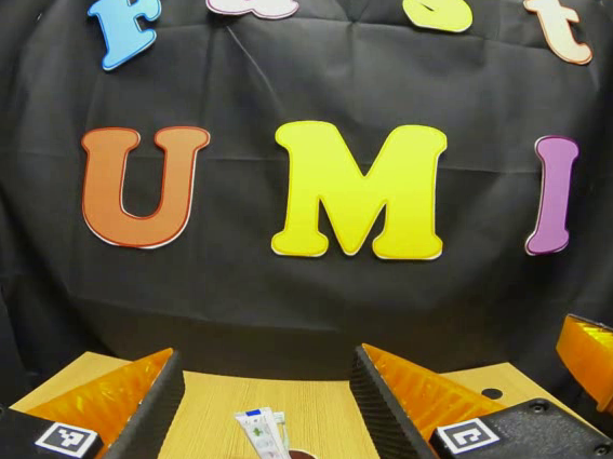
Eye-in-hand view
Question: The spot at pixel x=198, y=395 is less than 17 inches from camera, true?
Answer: no

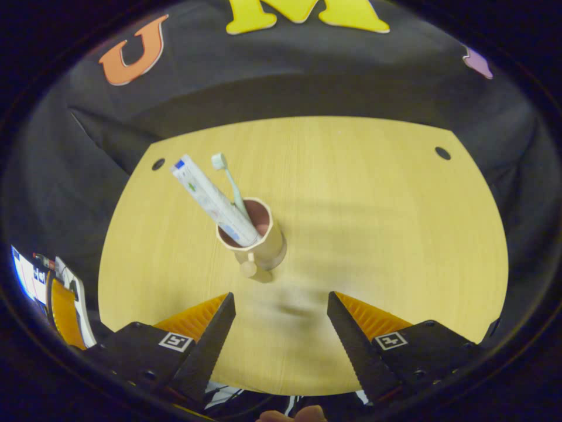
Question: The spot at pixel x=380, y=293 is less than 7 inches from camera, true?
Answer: no

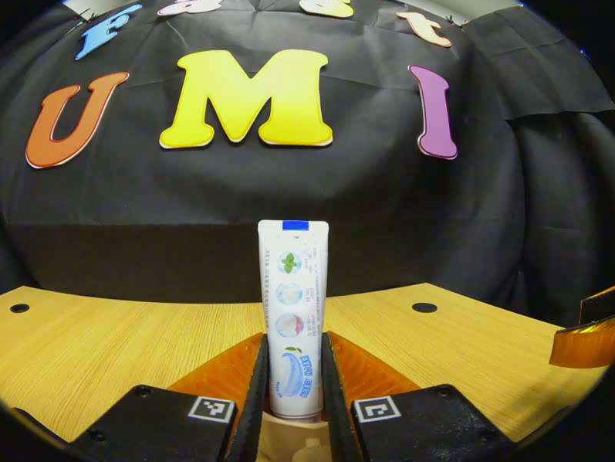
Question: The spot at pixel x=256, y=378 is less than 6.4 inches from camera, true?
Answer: yes

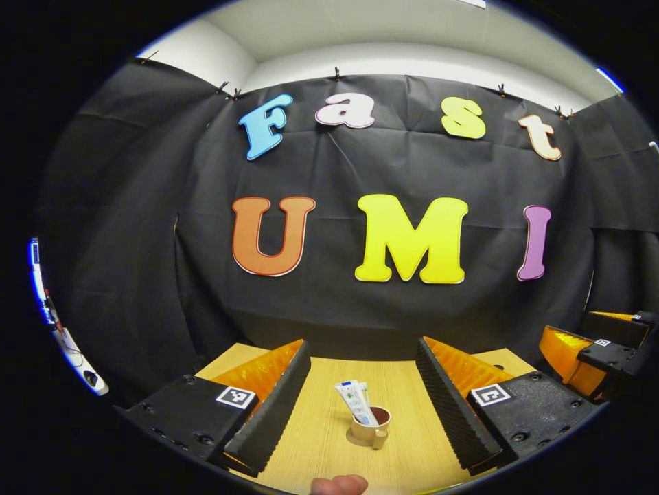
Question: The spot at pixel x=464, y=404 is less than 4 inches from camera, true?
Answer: yes

